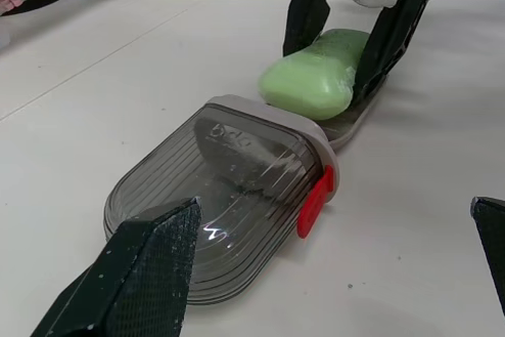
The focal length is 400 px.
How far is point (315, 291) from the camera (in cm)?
13.6
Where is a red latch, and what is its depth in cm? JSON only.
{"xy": [324, 186], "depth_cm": 16.3}
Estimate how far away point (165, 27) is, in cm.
32.6
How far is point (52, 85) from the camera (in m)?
0.261
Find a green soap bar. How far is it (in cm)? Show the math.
Pixel: (310, 82)
Edges: (280, 60), (353, 80)
Size in pixels = √((353 - 280)² + (80 - 60)²) = 76 px
True size ≈ 3.8 cm
Distance = focal length × true size / size in pixels = 400 × 3.8 / 76 = 20.0 cm
